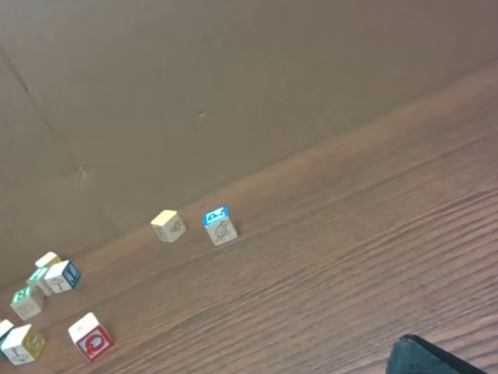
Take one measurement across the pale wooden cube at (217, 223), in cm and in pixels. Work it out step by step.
Actual span: about 4.0 cm
Opposite edges: (212, 210), (225, 241)
Span in the image = sqrt((225 - 212)^2 + (241 - 210)^2) = 34 px
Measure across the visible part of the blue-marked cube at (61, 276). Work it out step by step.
Actual span: about 4.5 cm
Opposite edges: (46, 284), (77, 269)
Span in the image = sqrt((77 - 46)^2 + (284 - 269)^2) = 34 px
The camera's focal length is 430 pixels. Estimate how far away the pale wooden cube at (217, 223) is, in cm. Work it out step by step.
Depth = focal length * actual span / span in the image = 430 * 4.0 / 34 = 50.6 cm
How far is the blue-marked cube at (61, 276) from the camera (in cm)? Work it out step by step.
Depth = focal length * actual span / span in the image = 430 * 4.5 / 34 = 56.9 cm
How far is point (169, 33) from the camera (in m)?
0.55
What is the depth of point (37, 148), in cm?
60.9
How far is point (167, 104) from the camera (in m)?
0.59
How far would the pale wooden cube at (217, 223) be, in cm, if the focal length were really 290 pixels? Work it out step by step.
Depth = focal length * actual span / span in the image = 290 * 4.0 / 34 = 34.1 cm
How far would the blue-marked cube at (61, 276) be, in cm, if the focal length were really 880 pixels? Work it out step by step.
Depth = focal length * actual span / span in the image = 880 * 4.5 / 34 = 116.5 cm
